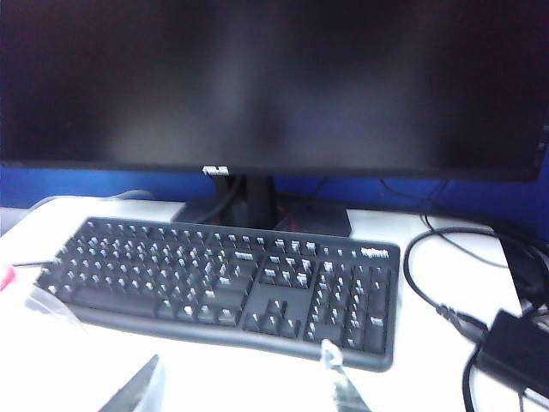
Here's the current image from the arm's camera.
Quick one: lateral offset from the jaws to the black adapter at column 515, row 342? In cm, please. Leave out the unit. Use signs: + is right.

21

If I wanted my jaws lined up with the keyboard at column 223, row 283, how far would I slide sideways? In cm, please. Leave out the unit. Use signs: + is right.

-6

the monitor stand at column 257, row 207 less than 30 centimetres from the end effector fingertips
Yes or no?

No

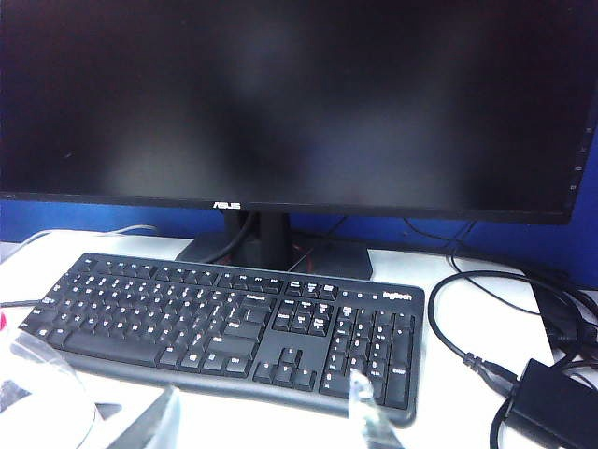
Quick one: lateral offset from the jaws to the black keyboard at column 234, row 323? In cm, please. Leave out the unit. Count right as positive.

-7

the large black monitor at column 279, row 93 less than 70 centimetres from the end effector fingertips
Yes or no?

Yes

